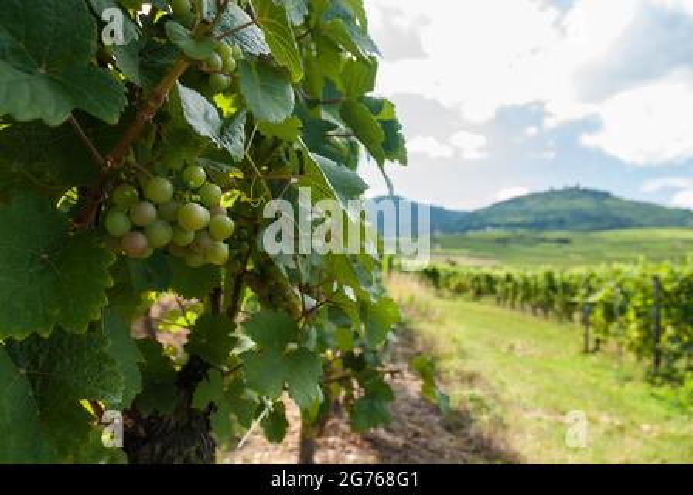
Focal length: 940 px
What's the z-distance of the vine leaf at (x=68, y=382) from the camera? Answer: ~61.6 cm
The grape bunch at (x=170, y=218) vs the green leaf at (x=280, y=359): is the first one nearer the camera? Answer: yes
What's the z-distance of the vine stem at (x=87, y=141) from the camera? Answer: ~63.4 cm
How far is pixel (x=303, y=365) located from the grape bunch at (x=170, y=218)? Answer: ~25.6 cm
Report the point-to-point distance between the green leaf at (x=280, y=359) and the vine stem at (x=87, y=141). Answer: ~31.2 cm
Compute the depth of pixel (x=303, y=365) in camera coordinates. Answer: ~86.5 cm
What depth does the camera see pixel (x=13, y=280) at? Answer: ~60.9 cm
